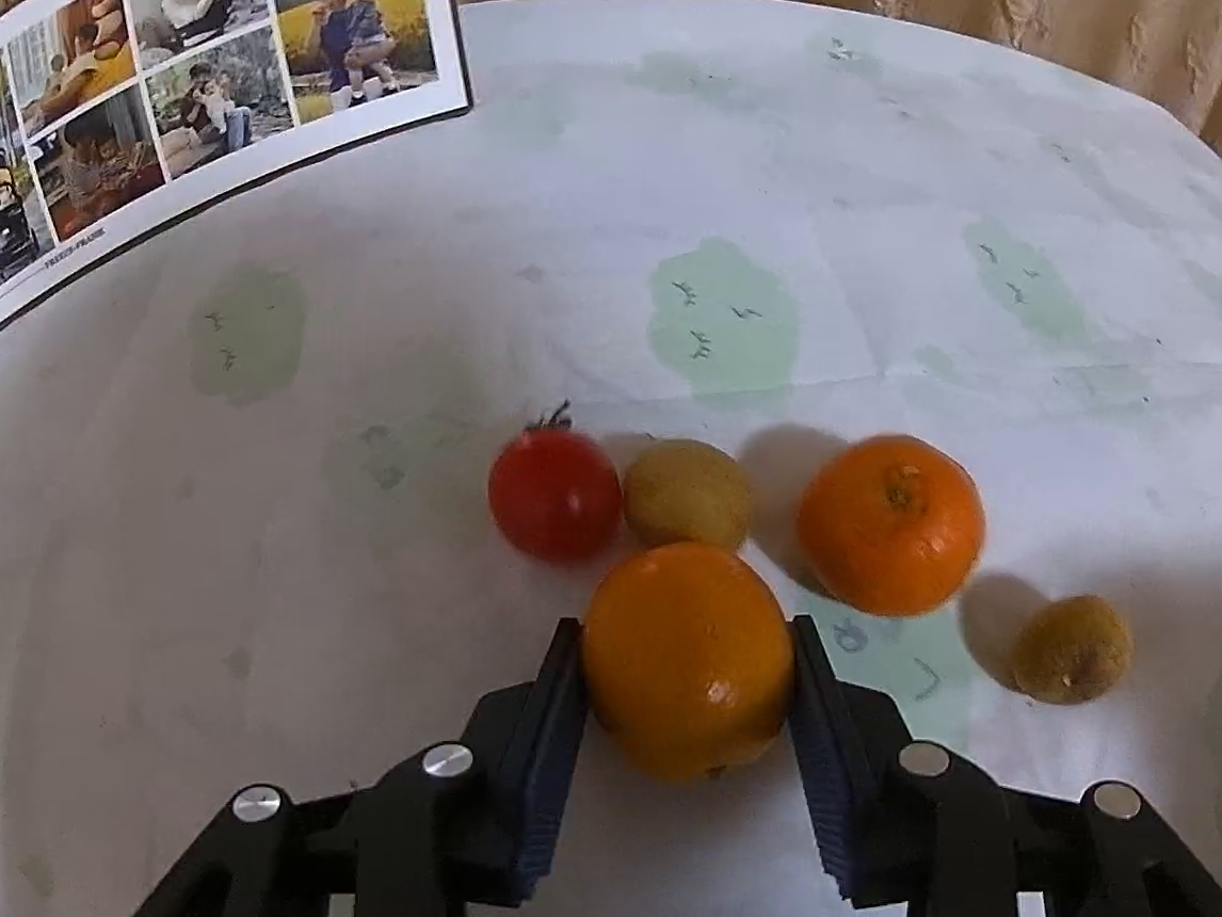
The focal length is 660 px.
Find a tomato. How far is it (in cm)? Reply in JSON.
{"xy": [553, 493], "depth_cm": 12.5}
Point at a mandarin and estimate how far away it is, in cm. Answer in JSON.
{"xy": [890, 521], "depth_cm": 11.9}
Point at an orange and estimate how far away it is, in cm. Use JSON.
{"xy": [686, 658], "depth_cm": 9.8}
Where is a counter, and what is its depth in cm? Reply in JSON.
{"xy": [905, 190], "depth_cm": 24.5}
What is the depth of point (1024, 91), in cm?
35.4
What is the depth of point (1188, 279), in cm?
24.2
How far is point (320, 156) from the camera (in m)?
0.237
